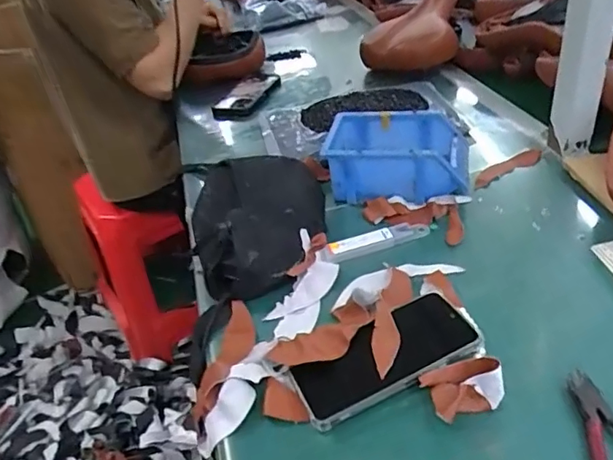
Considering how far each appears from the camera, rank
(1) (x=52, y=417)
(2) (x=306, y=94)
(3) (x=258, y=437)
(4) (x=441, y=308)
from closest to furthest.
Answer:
1. (3) (x=258, y=437)
2. (4) (x=441, y=308)
3. (2) (x=306, y=94)
4. (1) (x=52, y=417)

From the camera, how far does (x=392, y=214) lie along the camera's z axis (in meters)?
0.648

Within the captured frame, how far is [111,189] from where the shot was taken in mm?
1215

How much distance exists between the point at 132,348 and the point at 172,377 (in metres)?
0.246

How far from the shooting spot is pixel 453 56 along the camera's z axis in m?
1.014

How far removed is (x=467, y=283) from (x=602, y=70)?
1.122ft

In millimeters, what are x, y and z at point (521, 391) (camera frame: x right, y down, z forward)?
(178, 134, 431)

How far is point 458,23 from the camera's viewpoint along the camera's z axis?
1.137 metres

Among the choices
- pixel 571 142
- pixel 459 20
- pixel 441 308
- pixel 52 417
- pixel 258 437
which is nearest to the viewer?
pixel 258 437

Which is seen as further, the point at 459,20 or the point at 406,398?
the point at 459,20

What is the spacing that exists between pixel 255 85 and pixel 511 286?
28.32 inches

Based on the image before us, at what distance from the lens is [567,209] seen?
24.42 inches

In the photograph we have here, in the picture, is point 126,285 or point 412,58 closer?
point 412,58

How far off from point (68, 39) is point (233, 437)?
0.870 meters

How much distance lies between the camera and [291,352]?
47.7cm

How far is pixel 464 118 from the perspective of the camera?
0.848m

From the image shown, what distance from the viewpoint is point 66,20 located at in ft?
3.222

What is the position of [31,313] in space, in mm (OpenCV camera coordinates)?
(-907, 277, 1804)

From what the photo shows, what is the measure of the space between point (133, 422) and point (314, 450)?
2.838 ft

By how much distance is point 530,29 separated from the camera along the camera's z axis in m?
0.941

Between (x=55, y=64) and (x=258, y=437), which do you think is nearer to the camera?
(x=258, y=437)

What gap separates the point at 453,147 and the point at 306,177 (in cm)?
20.3

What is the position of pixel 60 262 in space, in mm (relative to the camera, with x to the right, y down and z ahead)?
(-818, 109, 1817)
